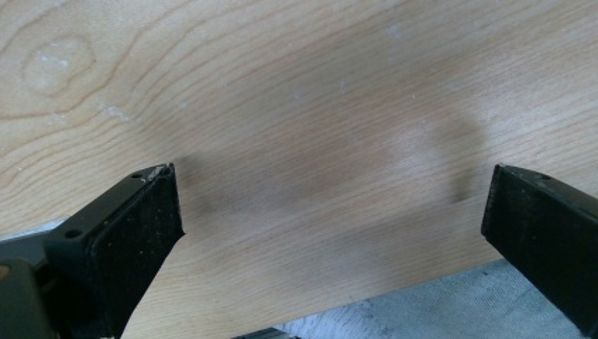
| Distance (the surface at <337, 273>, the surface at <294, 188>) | 4.1 centimetres |
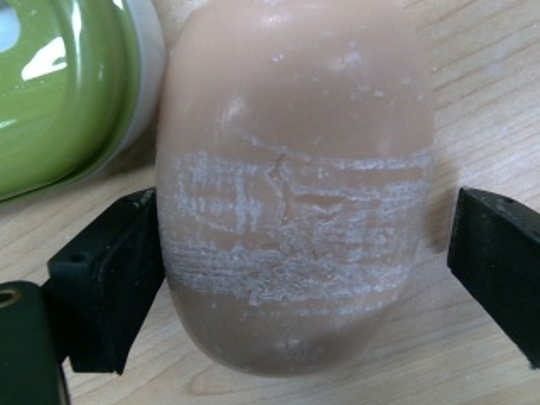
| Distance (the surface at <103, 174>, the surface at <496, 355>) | 13.0 centimetres |
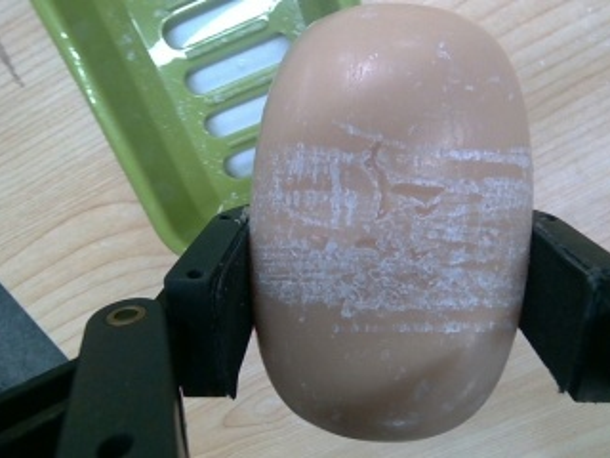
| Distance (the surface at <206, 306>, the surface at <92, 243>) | 15.5 centimetres |
